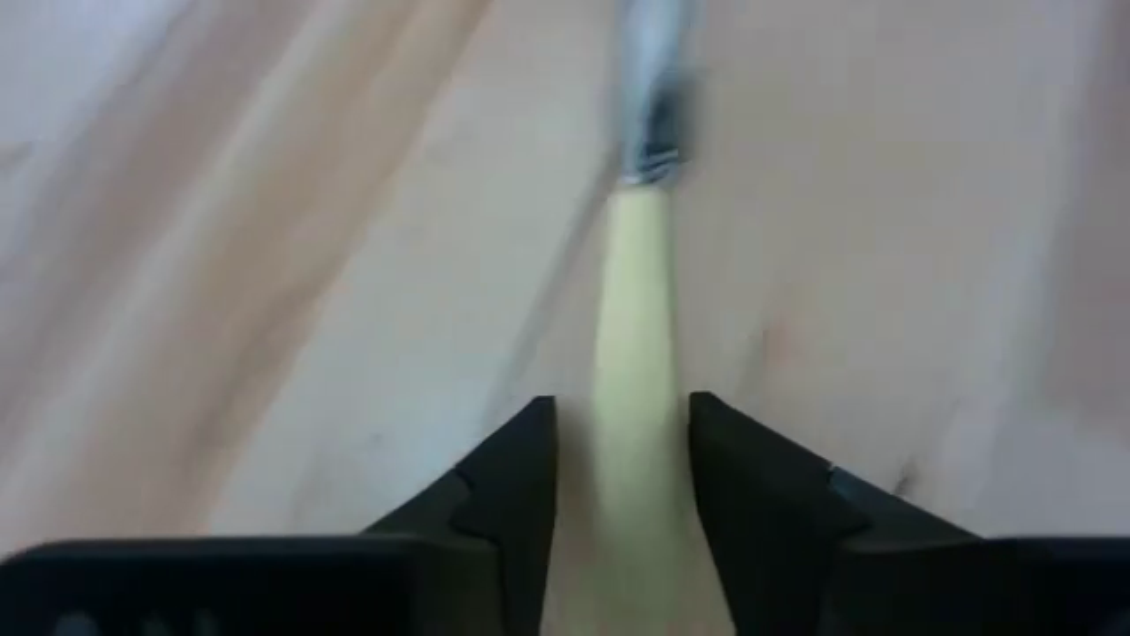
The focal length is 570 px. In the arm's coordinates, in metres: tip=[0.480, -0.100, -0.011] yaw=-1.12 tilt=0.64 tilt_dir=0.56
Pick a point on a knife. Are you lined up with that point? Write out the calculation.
Knife: pixel (640, 336)
Going straight down, the gripper lands at: (623, 423)
Offset right in the image ~ 0.003 m
Offset up in the image ~ 0.013 m
Image right, in the arm's axes = (cos(yaw), sin(yaw)) = (cos(-1.12), sin(-1.12)) = (0.436, -0.900)
Image up, in the arm's axes = (-sin(yaw), cos(yaw)) = (0.900, 0.436)
Move = offset right * image right + offset up * image up = 0.003 * (0.436, -0.900) + 0.013 * (0.900, 0.436) = (0.013, 0.003) m
New position = tip + move = (0.480, -0.100) + (0.013, 0.003) = (0.493, -0.097) m
Distance to move = sqrt(0.013**2 + 0.003**2) = 0.013 m
Lined up (within 0.02 m)? 0.013 < 0.02, so yes
